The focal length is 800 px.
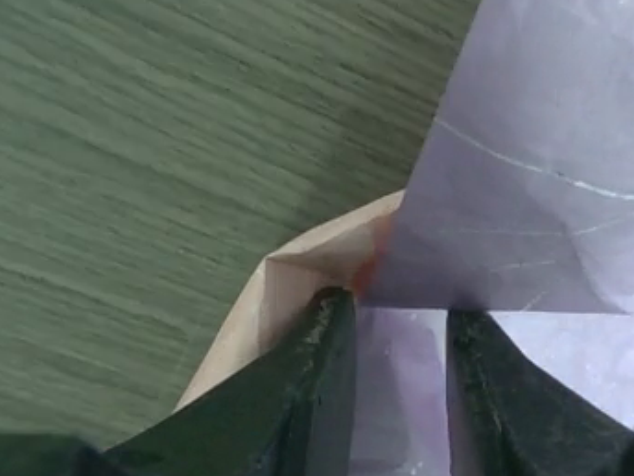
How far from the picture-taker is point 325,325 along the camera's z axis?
12.5cm

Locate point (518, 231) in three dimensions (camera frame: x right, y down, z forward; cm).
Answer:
(4.0, -0.1, 15.2)

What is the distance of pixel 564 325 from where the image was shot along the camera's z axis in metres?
0.17

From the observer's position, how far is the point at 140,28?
14.6 centimetres

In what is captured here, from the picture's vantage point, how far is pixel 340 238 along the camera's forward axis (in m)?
0.15

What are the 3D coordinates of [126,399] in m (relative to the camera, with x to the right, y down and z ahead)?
(-0.037, 0.032, 0.164)

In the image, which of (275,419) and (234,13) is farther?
(234,13)

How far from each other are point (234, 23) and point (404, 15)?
0.03 meters

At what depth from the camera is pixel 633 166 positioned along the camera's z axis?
15.0 cm

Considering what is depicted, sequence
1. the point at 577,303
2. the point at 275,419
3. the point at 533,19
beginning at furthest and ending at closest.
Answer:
the point at 577,303, the point at 533,19, the point at 275,419

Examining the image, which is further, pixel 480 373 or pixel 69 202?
pixel 69 202

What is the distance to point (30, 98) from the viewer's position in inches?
5.80

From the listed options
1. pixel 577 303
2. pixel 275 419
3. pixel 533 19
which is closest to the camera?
pixel 275 419

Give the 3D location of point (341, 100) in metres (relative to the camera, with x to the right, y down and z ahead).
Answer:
(0.005, -0.026, 0.153)

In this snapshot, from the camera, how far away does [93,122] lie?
0.490 ft

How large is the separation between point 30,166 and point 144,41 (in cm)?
3.1

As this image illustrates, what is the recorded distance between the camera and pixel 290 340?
0.12m

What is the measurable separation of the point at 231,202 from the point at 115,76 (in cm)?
3.1

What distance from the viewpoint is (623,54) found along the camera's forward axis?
14.3cm

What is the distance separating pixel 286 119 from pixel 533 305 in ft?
0.20

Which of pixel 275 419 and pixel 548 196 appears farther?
pixel 548 196

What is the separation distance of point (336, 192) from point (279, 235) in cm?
1.4

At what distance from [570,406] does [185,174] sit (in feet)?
0.29
